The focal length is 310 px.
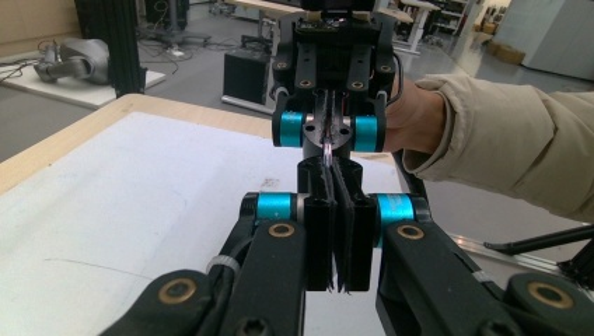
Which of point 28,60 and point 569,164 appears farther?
point 28,60

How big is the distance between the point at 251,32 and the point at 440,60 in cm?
253.6

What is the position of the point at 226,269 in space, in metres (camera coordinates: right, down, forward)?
(-0.015, 0.022, 0.066)

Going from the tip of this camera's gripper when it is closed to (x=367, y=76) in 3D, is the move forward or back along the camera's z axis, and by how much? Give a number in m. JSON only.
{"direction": "forward", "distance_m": 0.043}

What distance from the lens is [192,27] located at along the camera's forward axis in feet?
12.972

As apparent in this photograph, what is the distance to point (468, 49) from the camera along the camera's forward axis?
14.715ft

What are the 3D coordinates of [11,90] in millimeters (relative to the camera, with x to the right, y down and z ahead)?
(-1766, -482, 1870)

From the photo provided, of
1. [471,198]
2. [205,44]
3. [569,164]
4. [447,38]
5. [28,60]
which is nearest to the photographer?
[569,164]

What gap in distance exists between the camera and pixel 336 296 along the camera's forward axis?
316mm

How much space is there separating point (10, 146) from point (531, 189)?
195.7 centimetres

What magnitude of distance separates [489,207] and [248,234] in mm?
1856

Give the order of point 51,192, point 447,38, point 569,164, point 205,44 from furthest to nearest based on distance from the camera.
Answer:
point 447,38 > point 205,44 > point 51,192 > point 569,164

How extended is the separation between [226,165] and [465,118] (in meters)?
0.338

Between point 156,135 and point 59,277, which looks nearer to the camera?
point 59,277

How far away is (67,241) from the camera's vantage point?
31.6cm

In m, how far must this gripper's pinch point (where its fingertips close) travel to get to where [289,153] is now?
0.425

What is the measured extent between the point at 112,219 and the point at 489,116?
40.5 centimetres

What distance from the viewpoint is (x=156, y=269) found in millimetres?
307

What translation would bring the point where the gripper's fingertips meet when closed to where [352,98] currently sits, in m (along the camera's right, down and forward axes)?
(0.018, -0.042, 0.039)

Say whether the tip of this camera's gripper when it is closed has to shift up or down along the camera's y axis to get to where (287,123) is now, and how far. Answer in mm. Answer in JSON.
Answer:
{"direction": "up", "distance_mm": 30}

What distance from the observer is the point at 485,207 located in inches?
63.07

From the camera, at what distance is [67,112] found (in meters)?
1.761

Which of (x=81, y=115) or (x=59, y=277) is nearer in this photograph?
(x=59, y=277)

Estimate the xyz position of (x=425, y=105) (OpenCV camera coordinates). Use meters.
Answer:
(0.104, -0.051, 0.248)

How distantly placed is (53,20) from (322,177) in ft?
11.132

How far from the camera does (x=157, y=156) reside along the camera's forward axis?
1.531ft

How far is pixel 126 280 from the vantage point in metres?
0.292
